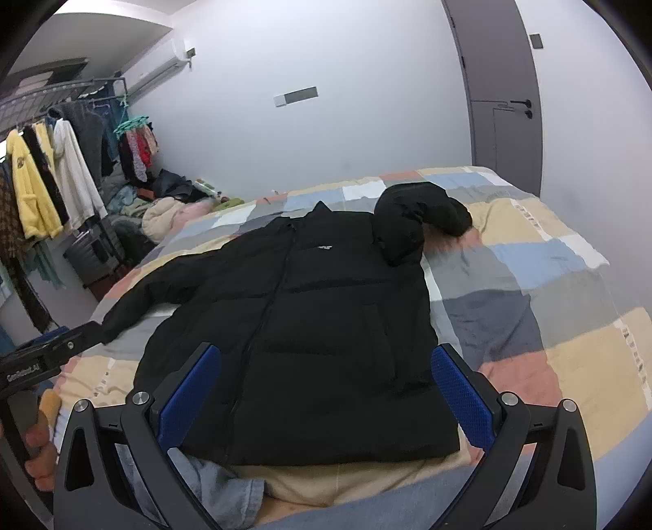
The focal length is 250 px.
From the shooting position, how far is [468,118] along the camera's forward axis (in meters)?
1.569

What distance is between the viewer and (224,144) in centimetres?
183.9

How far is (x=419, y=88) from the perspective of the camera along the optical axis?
1.486 m

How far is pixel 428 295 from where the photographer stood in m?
0.404

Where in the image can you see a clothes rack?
[121,87]

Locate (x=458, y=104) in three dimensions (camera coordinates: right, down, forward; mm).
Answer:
(1107, -1407, 1514)

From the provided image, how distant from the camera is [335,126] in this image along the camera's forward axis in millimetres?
1753

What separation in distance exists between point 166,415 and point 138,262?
7.458 feet

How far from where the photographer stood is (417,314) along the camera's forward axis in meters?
0.371

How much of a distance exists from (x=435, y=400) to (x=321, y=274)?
34.4cm

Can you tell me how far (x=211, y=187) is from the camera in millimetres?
2050

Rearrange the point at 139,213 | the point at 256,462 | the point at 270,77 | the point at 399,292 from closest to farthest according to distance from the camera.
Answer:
1. the point at 256,462
2. the point at 399,292
3. the point at 270,77
4. the point at 139,213

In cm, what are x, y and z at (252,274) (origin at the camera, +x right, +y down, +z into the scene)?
(-18.0, 0.2, 59.6)

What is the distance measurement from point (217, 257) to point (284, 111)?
1.590m

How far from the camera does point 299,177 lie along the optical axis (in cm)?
202.6

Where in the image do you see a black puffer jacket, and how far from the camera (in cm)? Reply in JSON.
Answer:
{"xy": [310, 326], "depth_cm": 39.7}

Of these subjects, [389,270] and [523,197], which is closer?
[389,270]

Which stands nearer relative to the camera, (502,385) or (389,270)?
(502,385)

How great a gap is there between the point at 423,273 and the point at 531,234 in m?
0.392
